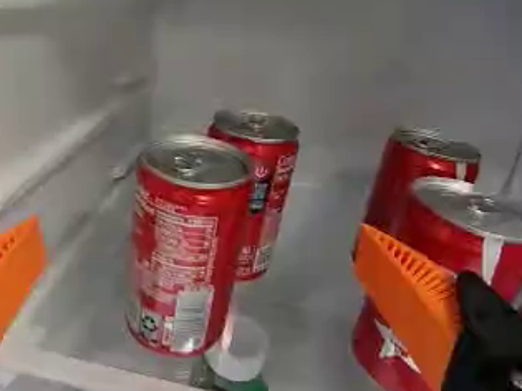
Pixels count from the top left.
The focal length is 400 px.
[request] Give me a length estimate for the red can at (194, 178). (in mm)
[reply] At its longest, the red can at (194, 178) measures roughly 109 mm.
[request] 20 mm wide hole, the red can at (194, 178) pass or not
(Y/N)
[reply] N.
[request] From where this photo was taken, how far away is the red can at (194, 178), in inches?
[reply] From where the picture was taken, the red can at (194, 178) is about 6.9 in away.
